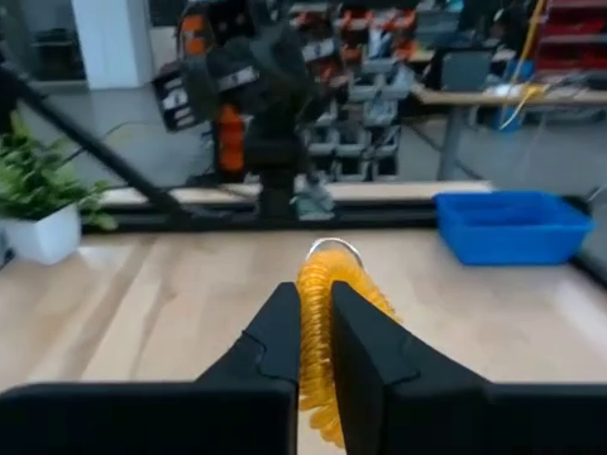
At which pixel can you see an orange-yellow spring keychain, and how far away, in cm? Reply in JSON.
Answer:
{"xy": [323, 315], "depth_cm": 9.7}

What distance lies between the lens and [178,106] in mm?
393

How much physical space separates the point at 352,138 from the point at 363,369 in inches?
87.87

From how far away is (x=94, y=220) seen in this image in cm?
53.5

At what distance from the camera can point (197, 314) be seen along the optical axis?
0.43 meters

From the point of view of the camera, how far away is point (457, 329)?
1.361 ft

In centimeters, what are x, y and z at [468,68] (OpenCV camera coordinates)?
(83.0, -80.4, 213.3)

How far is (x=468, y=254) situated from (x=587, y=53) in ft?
13.71

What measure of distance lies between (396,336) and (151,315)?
399mm

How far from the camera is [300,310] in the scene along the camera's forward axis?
3.54 inches

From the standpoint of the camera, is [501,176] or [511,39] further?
[511,39]

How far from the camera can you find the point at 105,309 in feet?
1.41

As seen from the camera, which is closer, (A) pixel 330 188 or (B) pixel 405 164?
(A) pixel 330 188

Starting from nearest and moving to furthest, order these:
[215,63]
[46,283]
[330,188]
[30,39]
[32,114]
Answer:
[215,63] < [46,283] < [32,114] < [330,188] < [30,39]

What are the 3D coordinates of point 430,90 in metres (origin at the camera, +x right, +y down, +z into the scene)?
(0.654, -0.712, 2.176)

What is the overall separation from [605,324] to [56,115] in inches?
26.37

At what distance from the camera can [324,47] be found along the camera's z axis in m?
0.38

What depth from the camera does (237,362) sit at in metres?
0.06
